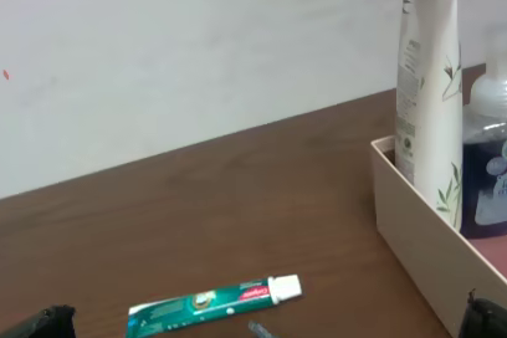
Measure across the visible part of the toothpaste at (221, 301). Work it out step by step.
True span ≈ 14.5 cm
Endpoints: (127, 325), (300, 281)
Span in the image = √((300 - 127)² + (325 - 281)²) = 179 px
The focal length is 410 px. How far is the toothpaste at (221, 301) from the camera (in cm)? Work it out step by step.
Depth = focal length × true span / span in the image = 410 × 14.5 / 179 = 33.2 cm
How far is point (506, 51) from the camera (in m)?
0.27
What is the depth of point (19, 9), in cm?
48.6
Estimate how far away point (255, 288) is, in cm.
32.2
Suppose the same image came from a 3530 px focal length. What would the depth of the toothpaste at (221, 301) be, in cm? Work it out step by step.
Depth = focal length × true span / span in the image = 3530 × 14.5 / 179 = 285.9 cm
